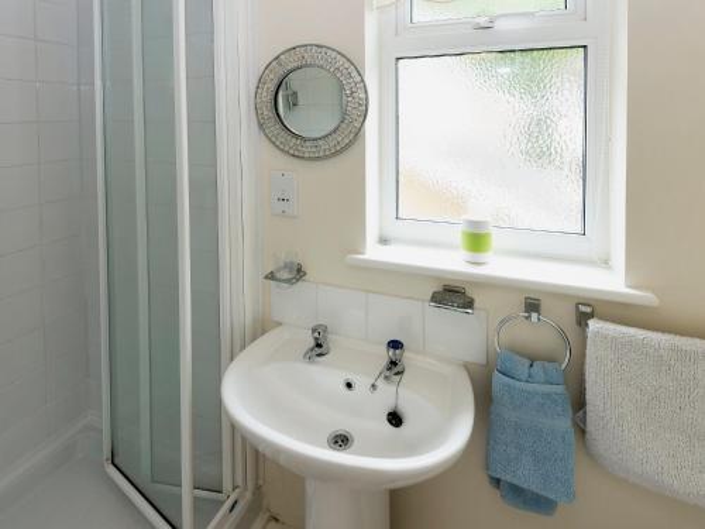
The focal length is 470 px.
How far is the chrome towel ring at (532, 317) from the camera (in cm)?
109.3
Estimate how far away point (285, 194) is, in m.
1.35
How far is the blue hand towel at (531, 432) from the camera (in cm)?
104.1
